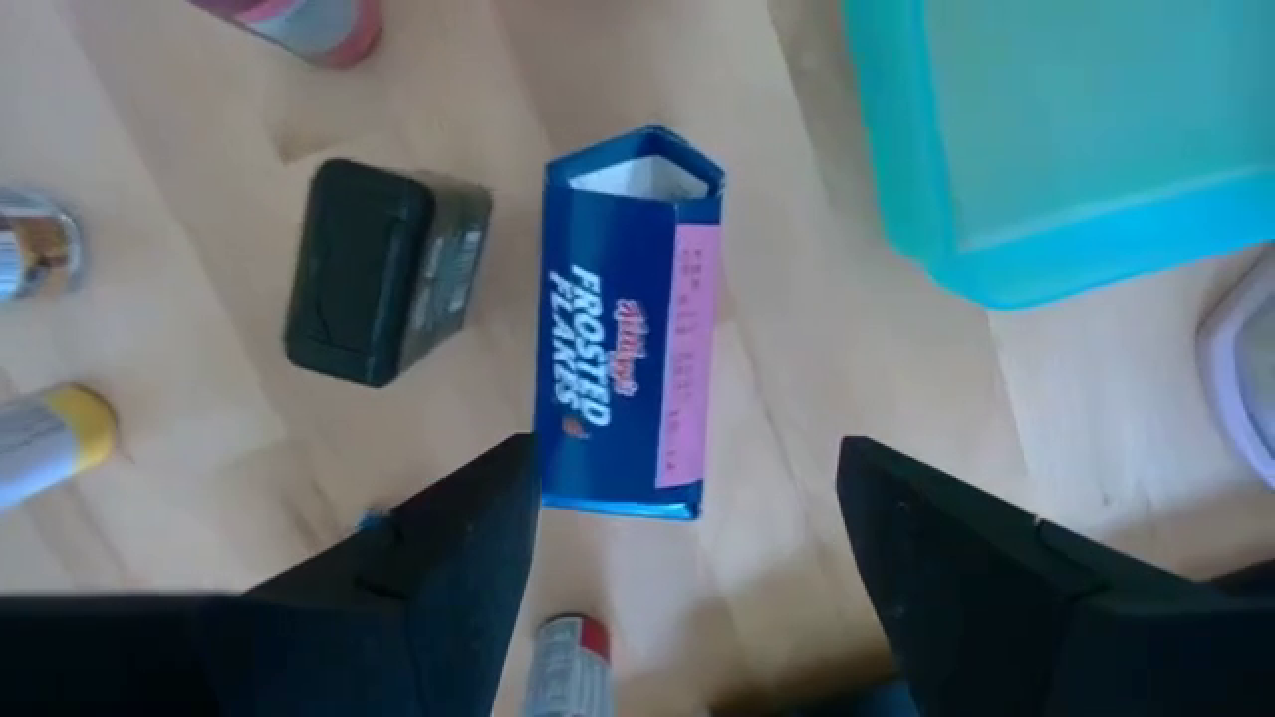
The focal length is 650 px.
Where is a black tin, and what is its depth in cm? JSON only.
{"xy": [379, 269], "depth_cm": 16.8}
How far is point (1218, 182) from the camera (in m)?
0.248
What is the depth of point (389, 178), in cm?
16.5
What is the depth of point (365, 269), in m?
0.169
